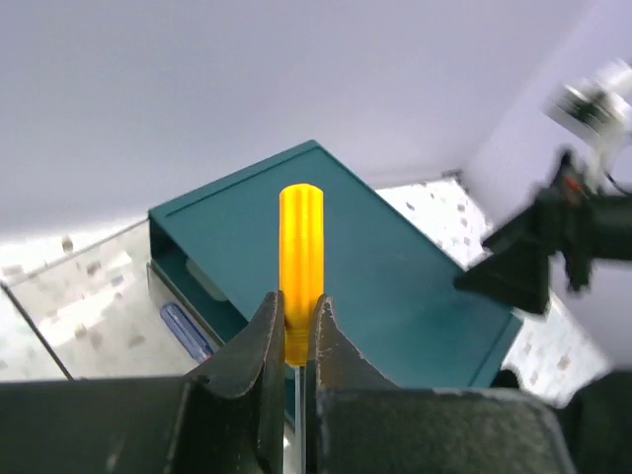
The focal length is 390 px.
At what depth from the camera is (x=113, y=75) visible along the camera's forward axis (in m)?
0.382

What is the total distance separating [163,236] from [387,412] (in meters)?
0.396

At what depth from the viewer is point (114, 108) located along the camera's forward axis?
41.1cm

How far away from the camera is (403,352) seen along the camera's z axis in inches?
13.59

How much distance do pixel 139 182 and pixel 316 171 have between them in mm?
240

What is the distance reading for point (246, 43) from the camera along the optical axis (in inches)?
16.39

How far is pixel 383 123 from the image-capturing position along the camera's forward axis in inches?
24.71

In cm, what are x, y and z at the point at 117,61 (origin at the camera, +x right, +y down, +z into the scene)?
(-20.1, -17.5, 37.3)

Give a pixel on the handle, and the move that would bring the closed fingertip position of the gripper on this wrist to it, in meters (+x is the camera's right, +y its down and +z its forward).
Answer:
[301,248], offset (0.001, -0.022, -0.012)

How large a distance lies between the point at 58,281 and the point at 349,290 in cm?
34.1

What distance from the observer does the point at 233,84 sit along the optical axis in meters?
0.450

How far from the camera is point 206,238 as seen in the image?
0.353 meters

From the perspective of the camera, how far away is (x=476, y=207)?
806 mm

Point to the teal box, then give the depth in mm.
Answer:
(405, 277), 402 mm

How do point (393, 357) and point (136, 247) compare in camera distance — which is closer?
point (393, 357)

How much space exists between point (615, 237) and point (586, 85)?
4.19 inches

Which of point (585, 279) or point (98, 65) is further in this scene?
point (98, 65)

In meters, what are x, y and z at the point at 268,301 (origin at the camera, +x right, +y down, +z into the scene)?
(-0.018, 0.021, 0.130)

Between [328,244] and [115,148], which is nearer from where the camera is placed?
[328,244]
